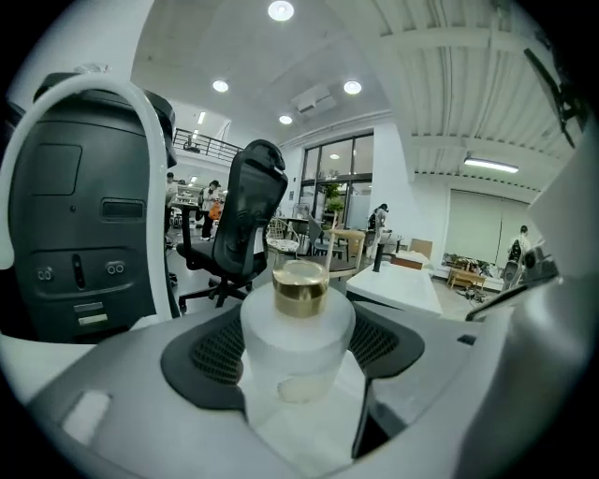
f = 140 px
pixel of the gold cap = [299, 286]
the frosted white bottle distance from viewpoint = 0.06 metres
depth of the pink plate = Not in view
